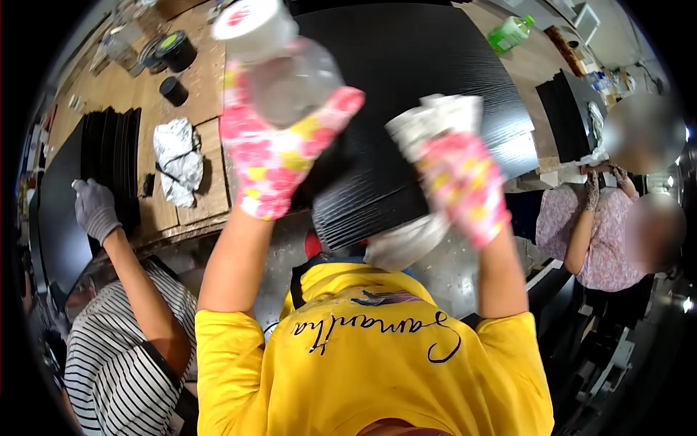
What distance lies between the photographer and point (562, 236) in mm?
579

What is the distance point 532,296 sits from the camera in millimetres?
1305

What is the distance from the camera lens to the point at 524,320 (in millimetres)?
235

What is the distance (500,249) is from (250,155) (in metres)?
0.270

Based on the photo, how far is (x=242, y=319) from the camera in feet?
0.784

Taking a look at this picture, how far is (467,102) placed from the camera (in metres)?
0.242

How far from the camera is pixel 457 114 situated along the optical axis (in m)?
0.233

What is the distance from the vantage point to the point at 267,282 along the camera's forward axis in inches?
46.72

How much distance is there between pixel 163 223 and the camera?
348mm

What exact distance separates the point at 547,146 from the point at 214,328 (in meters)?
0.962

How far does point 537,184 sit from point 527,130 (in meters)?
1.498

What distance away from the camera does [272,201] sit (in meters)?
0.181

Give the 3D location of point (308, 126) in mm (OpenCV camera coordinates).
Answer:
(-31, -65, 132)

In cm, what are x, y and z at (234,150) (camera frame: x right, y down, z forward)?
(-8.9, -5.6, 14.0)

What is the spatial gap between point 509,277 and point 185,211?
57.4 centimetres

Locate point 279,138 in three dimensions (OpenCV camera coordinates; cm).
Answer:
(-5.2, -5.9, 13.5)

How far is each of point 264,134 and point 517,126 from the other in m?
0.406
